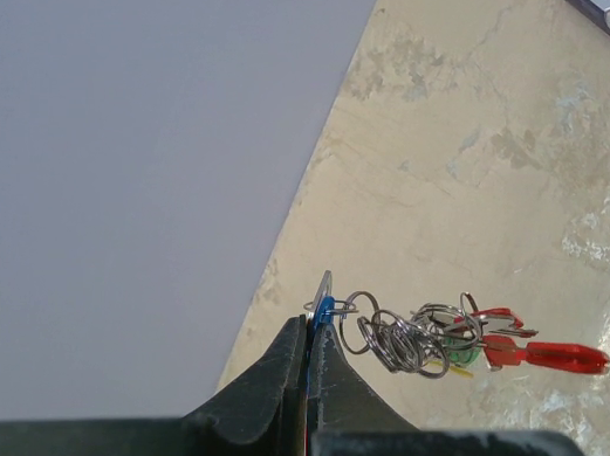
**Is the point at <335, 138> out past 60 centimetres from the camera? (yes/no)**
yes

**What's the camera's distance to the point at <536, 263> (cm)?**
about 47.4 centimetres

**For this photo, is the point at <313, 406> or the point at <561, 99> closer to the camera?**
the point at <313, 406>

